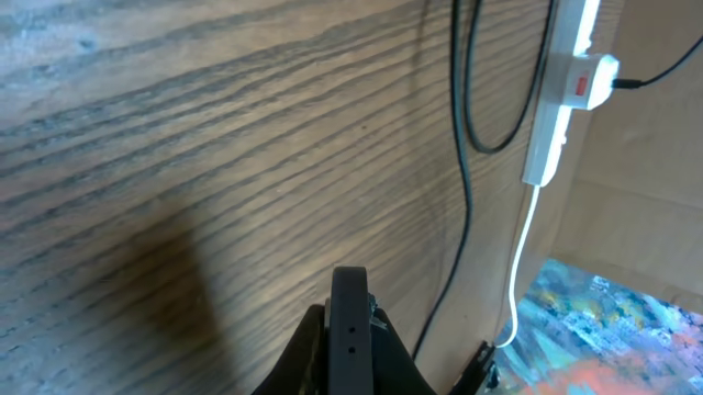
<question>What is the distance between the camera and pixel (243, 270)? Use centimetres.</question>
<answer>14.4 cm</answer>
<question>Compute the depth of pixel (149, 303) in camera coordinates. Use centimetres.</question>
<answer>11.7 cm</answer>
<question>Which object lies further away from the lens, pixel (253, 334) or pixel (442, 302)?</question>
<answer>pixel (442, 302)</answer>
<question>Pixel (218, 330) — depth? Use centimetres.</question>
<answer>14.4 cm</answer>
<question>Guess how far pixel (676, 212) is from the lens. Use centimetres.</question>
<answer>67.2 cm</answer>
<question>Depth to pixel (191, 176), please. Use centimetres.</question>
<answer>11.5 cm</answer>
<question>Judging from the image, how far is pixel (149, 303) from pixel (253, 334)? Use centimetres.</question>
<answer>5.4 cm</answer>
